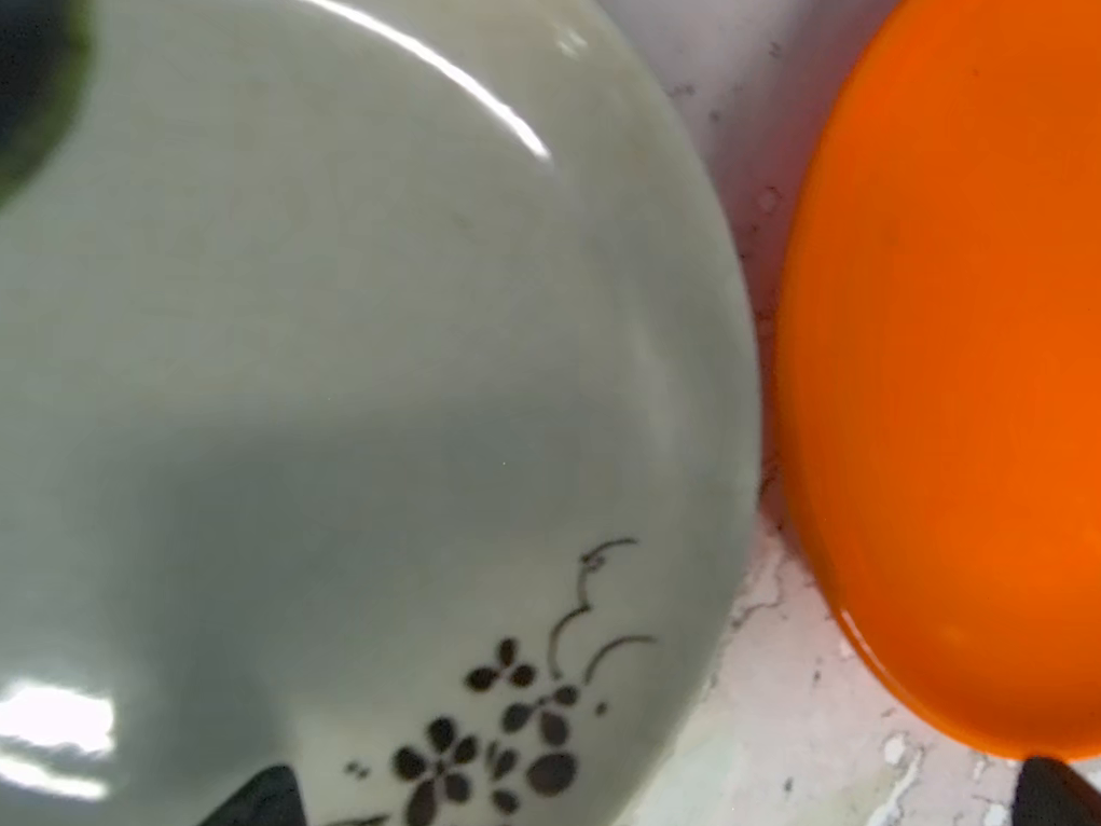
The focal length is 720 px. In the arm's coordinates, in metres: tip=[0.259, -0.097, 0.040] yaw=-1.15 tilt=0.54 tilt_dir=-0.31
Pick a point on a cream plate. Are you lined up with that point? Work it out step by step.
Cream plate: pixel (204, 339)
Where the gripper would land: (599, 716)
Gap right in the picture ≈ -0.053 m
Gap up in the picture ≈ 0.055 m
Picture right, in the arm's axes = (cos(yaw), sin(yaw)) = (cos(-1.15), sin(-1.15)) = (0.408, -0.913)
Picture up, in the arm's axes = (-sin(yaw), cos(yaw)) = (0.913, 0.408)
Move = gap right × picture right + gap up × picture up = -0.053 × (0.408, -0.913) + 0.055 × (0.913, 0.408) = (0.029, 0.071) m
New position = tip + move = (0.259, -0.097) + (0.029, 0.071) = (0.288, -0.026) m
Length of the move = √(0.029² + 0.071²) = 0.077 m
Lined up (within 0.02 m)? 0.077 ≥ 0.02, so no
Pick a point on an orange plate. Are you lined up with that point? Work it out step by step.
Orange plate: pixel (1074, 321)
Where the gripper would land: (599, 716)
Gap right in the picture ≈ 0.103 m
Gap up in the picture ≈ 0.056 m
Picture right, in the arm's axes = (cos(yaw), sin(yaw)) = (cos(-1.15), sin(-1.15)) = (0.408, -0.913)
Picture up, in the arm's axes = (-sin(yaw), cos(yaw)) = (0.913, 0.408)
Move = gap right × picture right + gap up × picture up = 0.103 × (0.408, -0.913) + 0.056 × (0.913, 0.408) = (0.093, -0.071) m
New position = tip + move = (0.259, -0.097) + (0.093, -0.071) = (0.352, -0.168) m
Length of the move = √(0.093² + (-0.071)²) = 0.117 m
Lined up (within 0.02 m)? 0.117 ≥ 0.02, so no
